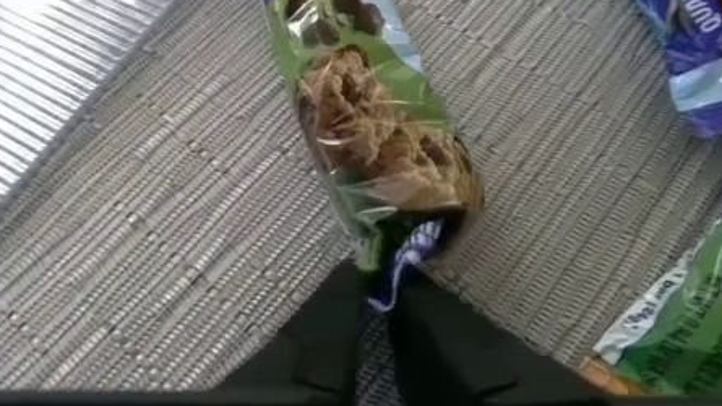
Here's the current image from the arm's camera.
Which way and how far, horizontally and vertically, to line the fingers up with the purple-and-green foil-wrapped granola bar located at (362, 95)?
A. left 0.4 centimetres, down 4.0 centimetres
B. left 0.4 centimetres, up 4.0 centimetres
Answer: B
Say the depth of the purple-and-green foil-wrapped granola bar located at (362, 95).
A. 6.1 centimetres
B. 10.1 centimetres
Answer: B
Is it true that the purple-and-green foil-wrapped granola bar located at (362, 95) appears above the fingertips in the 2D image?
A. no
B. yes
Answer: B
